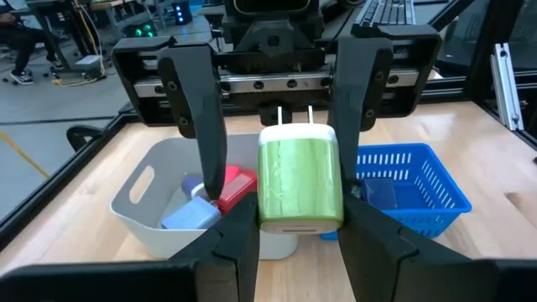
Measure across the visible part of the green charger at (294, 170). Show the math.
Physical size: about 2.8 cm
Edge pixels: (258, 173), (340, 168)
Apparent size = sqrt((340 - 258)^2 + (173 - 168)^2) = 82 px
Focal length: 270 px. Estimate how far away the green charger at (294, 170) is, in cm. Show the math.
Distance = focal length * physical size / apparent size = 270 * 2.8 / 82 = 9.2 cm
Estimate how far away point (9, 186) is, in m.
1.865
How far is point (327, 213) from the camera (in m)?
0.085
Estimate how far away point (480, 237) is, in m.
0.286
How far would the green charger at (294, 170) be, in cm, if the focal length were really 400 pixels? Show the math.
Distance = focal length * physical size / apparent size = 400 * 2.8 / 82 = 13.7 cm
